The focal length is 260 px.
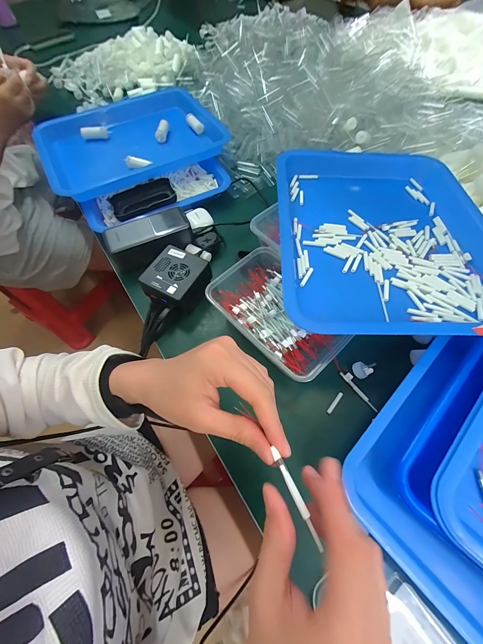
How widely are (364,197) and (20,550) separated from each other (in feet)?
1.780

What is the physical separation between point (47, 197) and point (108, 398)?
2.899 ft

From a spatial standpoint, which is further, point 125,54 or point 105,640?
point 125,54

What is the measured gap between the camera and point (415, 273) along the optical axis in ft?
1.042

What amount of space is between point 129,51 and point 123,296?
819 mm

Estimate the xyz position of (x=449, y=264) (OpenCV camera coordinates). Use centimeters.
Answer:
(25.9, -7.1, 32.4)

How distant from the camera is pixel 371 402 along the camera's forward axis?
318mm

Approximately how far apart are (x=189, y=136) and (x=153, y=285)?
1.302 ft

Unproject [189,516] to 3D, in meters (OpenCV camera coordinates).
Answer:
(-0.085, 0.319, 0.425)

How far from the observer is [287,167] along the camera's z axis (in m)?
0.406

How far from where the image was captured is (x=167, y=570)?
328mm

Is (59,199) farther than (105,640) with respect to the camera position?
Yes

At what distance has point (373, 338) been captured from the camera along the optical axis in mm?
349

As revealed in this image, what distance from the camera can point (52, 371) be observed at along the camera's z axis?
0.260 meters

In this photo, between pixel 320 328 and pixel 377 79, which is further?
pixel 377 79

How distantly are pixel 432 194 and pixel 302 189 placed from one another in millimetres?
200

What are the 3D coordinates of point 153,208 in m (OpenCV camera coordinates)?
(-0.150, -0.192, 0.442)

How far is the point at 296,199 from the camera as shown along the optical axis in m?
0.395

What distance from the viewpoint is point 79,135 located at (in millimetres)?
549

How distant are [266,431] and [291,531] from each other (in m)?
0.057

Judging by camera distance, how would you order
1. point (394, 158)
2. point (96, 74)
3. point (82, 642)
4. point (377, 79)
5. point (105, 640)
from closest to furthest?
point (82, 642) < point (105, 640) < point (394, 158) < point (377, 79) < point (96, 74)

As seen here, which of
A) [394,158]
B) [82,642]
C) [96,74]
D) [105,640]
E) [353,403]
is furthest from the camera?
[96,74]

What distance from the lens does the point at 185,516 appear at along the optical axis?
422 millimetres
